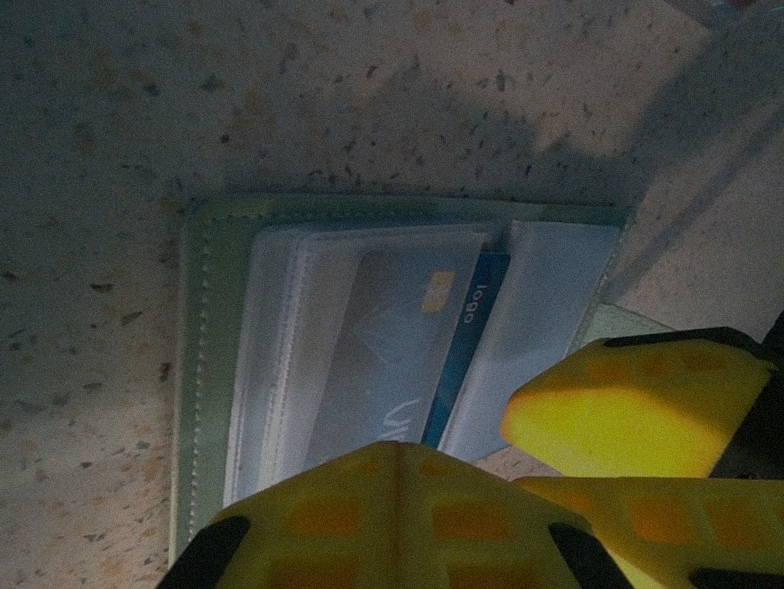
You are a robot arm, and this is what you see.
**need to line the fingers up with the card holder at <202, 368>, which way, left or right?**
Left

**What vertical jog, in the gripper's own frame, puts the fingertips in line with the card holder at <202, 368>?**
Up: 1.8cm

